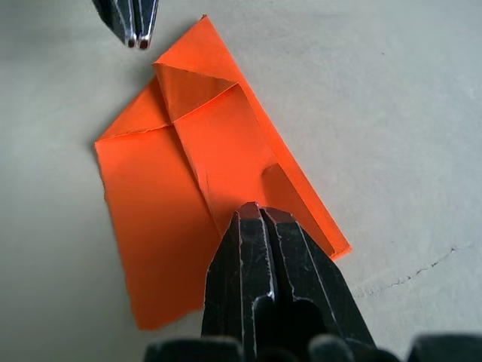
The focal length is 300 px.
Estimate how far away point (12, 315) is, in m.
0.082
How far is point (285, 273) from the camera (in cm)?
6.2
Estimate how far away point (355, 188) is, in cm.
11.3
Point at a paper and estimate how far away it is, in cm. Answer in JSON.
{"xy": [194, 150], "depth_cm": 11.9}
